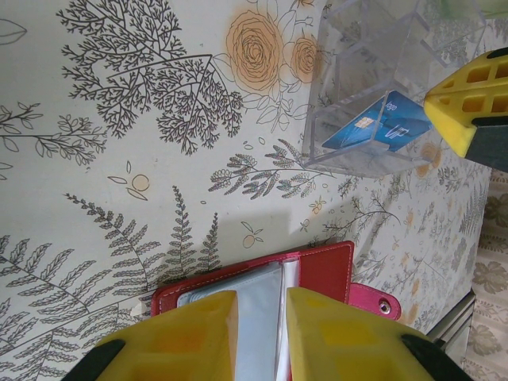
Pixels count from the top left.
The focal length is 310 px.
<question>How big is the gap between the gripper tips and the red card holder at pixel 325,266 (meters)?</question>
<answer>That's about 0.139 m.</answer>
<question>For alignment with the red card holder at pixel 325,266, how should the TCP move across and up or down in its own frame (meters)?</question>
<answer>You'd move 0.048 m right and 0.074 m down.</answer>
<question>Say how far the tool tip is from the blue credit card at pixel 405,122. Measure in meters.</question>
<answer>0.154 m away.</answer>
